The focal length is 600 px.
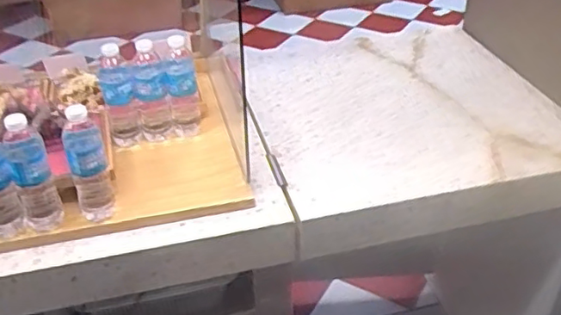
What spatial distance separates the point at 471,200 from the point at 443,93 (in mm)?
383

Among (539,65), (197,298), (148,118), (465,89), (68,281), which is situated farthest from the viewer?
(539,65)

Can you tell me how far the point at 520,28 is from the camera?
5.395ft

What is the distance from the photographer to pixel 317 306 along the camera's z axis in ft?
7.735

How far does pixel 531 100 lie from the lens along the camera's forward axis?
1.544 meters

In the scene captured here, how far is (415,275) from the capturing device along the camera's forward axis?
2.378 m

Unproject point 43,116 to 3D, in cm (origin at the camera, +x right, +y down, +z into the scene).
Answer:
(-48.0, -8.3, 121.4)

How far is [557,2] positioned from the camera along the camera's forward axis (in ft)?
4.970

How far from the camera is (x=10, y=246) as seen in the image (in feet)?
3.580

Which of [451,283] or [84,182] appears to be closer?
[84,182]

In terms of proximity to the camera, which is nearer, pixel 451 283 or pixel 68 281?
pixel 68 281

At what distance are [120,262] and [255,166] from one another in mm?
378

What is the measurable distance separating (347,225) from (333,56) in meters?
0.727

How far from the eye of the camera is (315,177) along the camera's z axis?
4.247ft

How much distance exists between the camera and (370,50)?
1.734m

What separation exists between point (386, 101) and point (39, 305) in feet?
3.094

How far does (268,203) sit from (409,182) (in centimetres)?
31.3

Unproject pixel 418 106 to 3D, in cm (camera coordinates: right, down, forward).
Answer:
(34.8, -12.9, 151.2)

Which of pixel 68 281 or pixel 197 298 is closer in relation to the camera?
pixel 68 281

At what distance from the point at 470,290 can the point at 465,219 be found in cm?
115.0

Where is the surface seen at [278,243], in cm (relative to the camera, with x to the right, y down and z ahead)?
(-0.4, 16.6, 115.4)

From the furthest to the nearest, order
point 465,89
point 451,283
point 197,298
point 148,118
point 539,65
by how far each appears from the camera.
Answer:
point 451,283 > point 539,65 > point 465,89 > point 148,118 > point 197,298

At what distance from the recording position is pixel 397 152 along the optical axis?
4.457 ft
